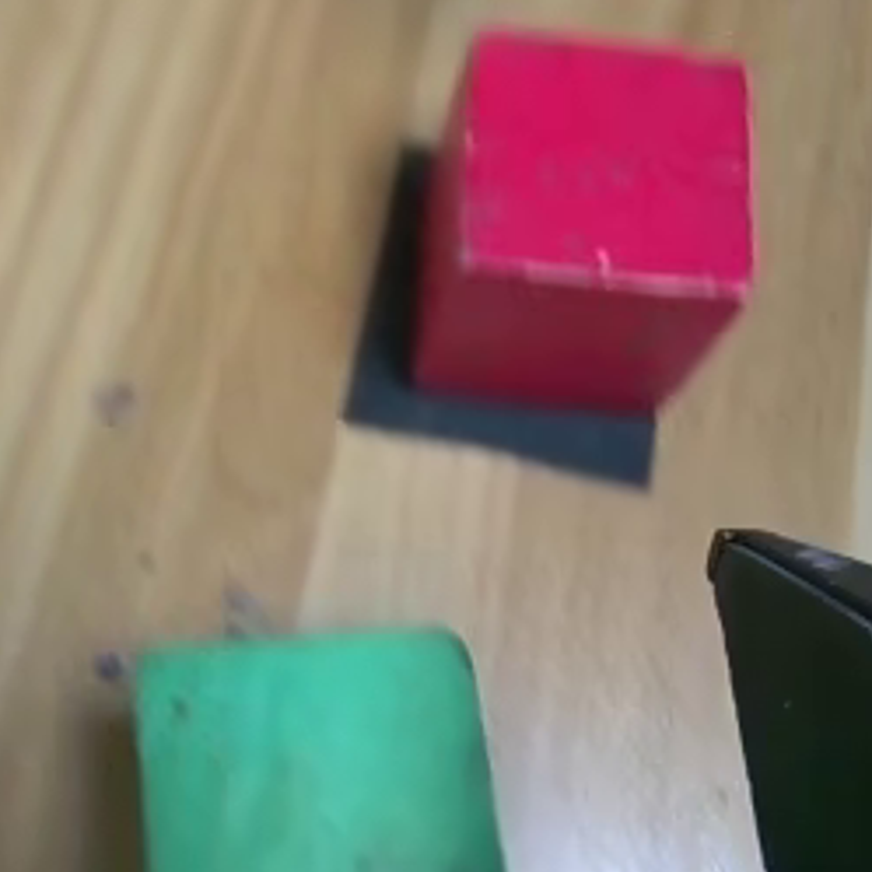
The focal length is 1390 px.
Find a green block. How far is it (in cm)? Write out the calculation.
Location: (316, 814)
Edge pixels: (144, 827), (493, 801)
Apparent span = √((493 − 144)² + (827 − 801)²) = 350 px
Actual span ≈ 3.9 cm
Depth = focal length × actual span / apparent span = 1390 × 3.9 / 350 = 15.5 cm
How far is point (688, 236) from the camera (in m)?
0.18
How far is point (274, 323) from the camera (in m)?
0.22
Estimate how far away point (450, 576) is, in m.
0.21
